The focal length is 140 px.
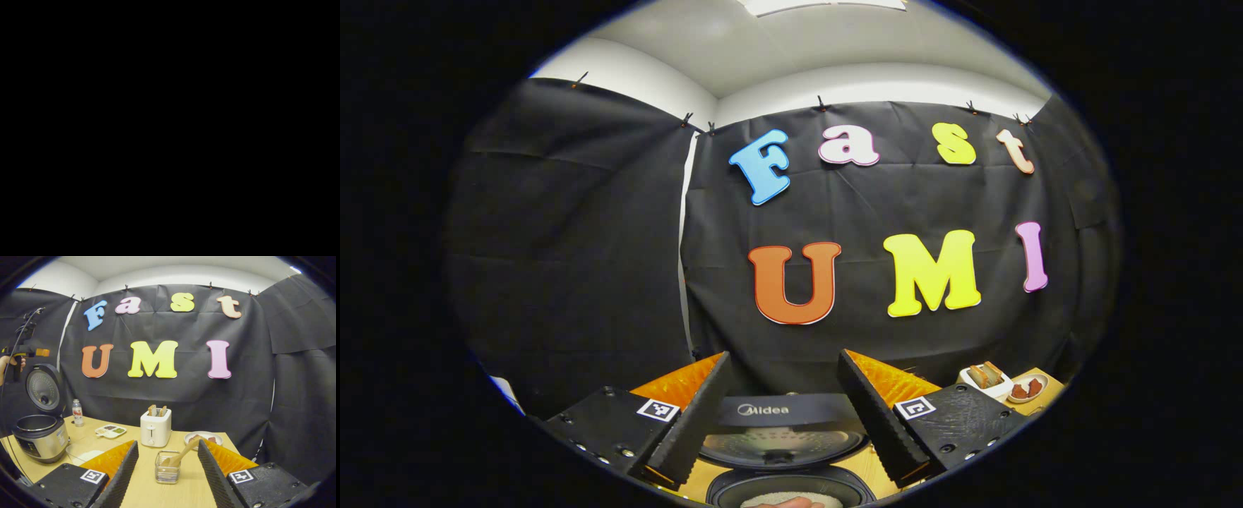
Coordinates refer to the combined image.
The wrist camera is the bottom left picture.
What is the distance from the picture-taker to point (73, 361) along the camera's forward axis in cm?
99.2

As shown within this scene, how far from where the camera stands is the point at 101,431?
65.3 cm

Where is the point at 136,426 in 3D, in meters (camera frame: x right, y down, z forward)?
(-0.236, 0.367, 0.919)

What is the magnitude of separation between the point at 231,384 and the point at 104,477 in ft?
3.036

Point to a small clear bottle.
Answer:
(77, 412)

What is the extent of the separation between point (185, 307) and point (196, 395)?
827 mm

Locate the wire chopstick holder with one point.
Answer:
(166, 470)

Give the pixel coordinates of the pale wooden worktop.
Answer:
[149,495]

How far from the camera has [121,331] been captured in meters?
1.002

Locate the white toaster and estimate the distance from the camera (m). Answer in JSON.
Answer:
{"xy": [155, 429], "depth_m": 0.554}

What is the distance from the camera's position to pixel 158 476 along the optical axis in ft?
1.001

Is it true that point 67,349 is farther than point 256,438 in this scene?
Yes

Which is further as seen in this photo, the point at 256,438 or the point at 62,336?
the point at 62,336

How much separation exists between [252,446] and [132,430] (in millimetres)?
941

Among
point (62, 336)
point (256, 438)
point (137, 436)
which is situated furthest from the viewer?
point (62, 336)

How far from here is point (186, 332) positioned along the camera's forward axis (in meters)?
0.950

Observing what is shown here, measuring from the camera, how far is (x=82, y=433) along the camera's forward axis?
596 millimetres

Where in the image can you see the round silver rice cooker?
(39, 437)

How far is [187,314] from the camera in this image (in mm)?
943

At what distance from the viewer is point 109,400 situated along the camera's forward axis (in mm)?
950

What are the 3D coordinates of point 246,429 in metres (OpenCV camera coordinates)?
(0.587, 0.396, 0.812)

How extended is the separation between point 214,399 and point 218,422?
0.624 ft

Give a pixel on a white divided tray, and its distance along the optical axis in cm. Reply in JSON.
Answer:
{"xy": [109, 430], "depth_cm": 69.5}
